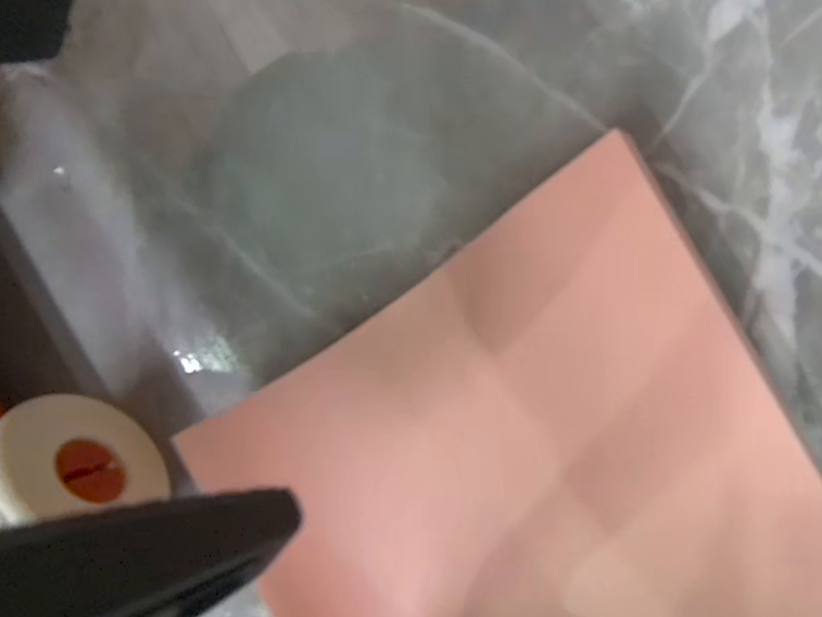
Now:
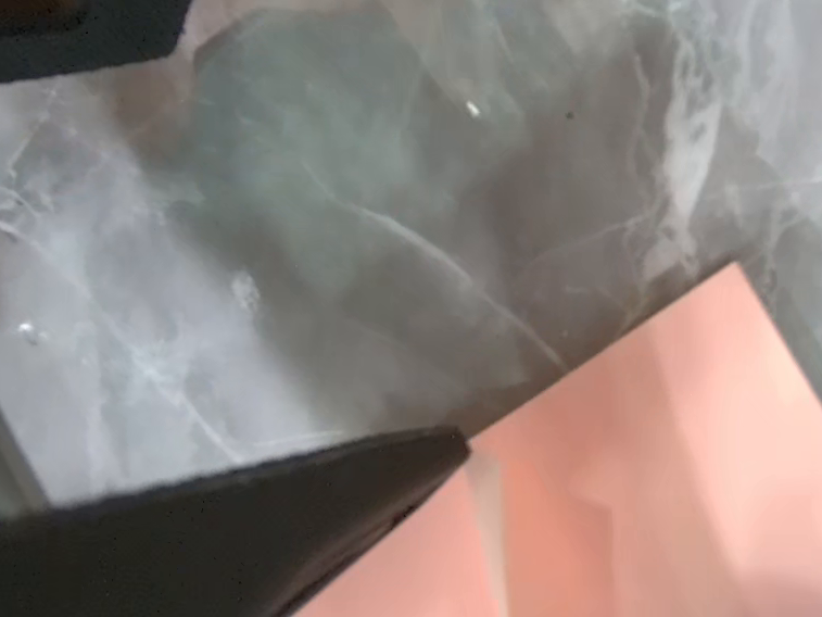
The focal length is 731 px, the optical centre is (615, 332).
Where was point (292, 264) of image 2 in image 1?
[331, 72]
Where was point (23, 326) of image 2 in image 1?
[56, 171]
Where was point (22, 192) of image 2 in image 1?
hidden
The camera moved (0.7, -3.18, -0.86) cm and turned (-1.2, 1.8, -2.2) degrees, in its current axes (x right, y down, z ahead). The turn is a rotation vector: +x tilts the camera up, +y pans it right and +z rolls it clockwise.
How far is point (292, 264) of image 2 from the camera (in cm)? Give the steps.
Same point in image 1: (331, 72)
Lens distortion: small, but non-square pixels can throw off triangulation
Estimated depth ≈ 12.1 cm
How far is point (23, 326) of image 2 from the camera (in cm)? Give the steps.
Same point in image 1: (56, 171)
Lens distortion: small, but non-square pixels can throw off triangulation
Estimated depth ≈ 13.3 cm
